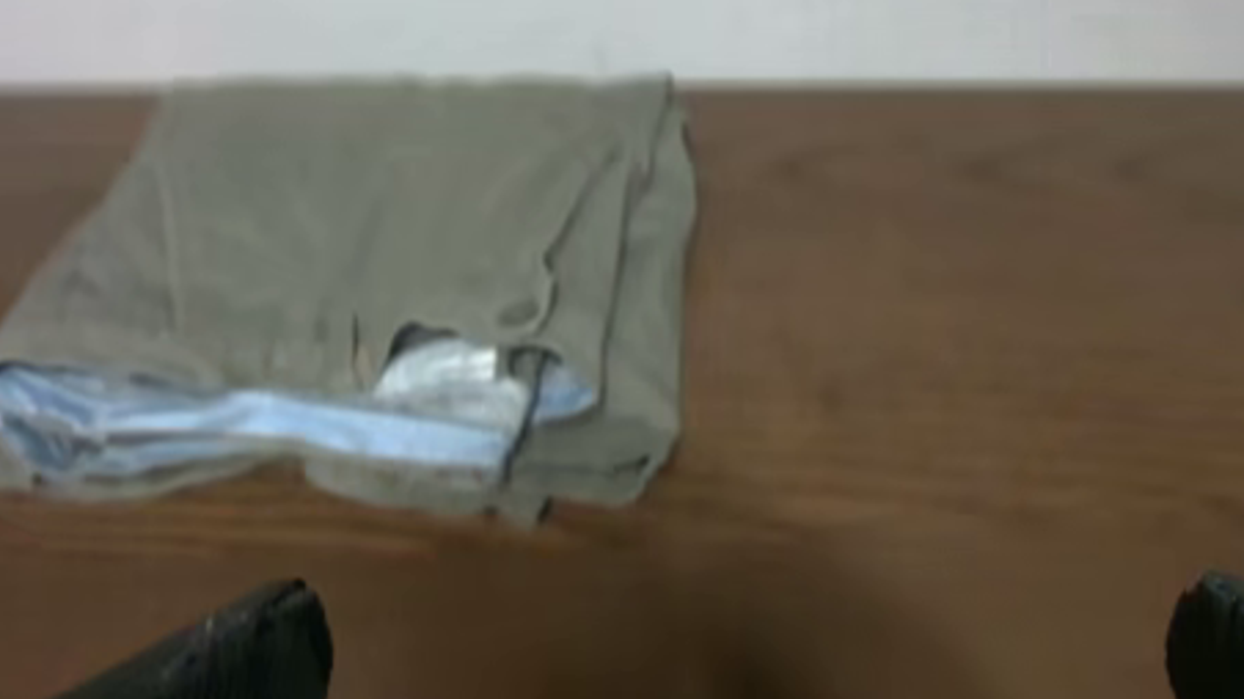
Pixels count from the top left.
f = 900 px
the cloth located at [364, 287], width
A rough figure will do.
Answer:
~10 inches
